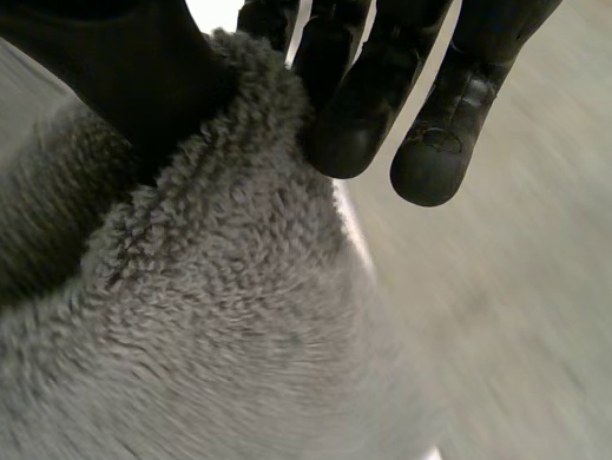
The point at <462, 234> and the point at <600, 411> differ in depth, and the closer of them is the point at <600, 411>.
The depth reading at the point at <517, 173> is 0.59 metres.
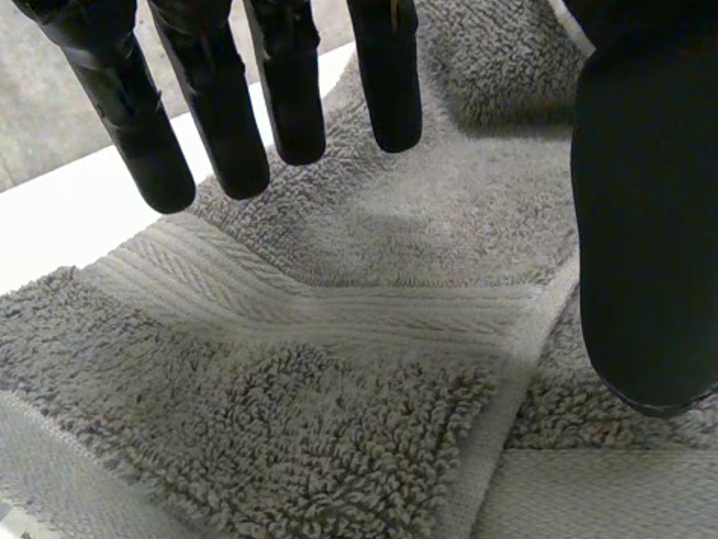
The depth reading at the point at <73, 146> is 0.63 metres.
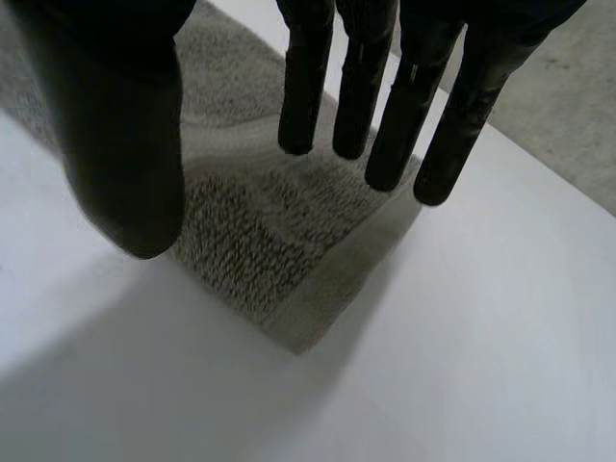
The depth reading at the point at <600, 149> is 0.52 metres.
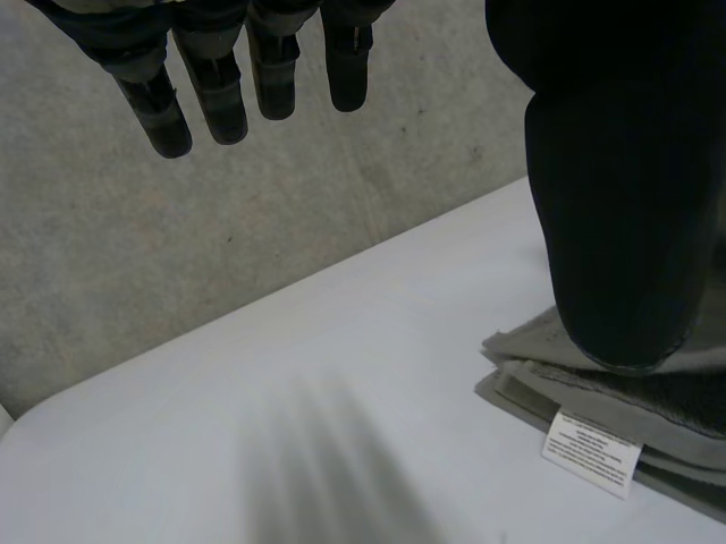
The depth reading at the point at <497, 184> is 0.77 metres.
